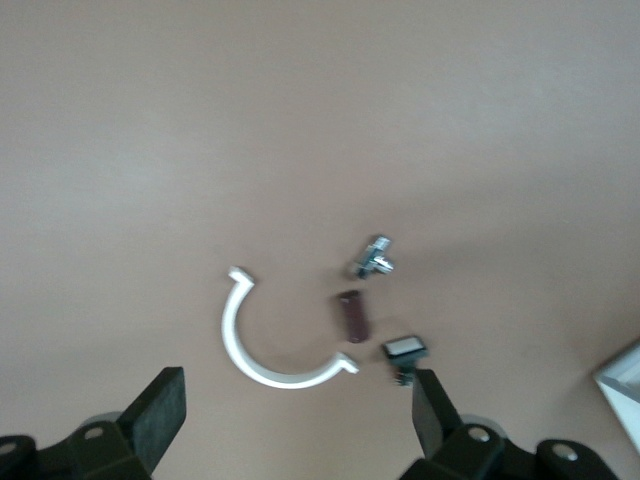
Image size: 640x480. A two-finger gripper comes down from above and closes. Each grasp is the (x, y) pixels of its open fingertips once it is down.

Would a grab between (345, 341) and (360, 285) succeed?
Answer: Yes

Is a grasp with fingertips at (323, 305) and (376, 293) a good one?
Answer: Yes

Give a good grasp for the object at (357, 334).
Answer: [[335, 318], [371, 310]]

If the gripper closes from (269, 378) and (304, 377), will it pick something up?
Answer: No

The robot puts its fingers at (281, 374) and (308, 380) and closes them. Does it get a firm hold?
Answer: No

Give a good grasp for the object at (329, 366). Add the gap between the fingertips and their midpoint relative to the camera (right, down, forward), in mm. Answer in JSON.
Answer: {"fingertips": [[249, 382], [266, 356]], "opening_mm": 41, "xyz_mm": [-83, 160, 493]}

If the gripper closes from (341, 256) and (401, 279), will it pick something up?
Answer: Yes

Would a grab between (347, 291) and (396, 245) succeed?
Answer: No

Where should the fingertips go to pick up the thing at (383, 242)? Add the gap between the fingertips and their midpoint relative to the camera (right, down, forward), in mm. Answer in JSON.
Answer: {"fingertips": [[356, 248], [397, 269]], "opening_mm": 60, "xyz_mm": [68, 19, 490]}

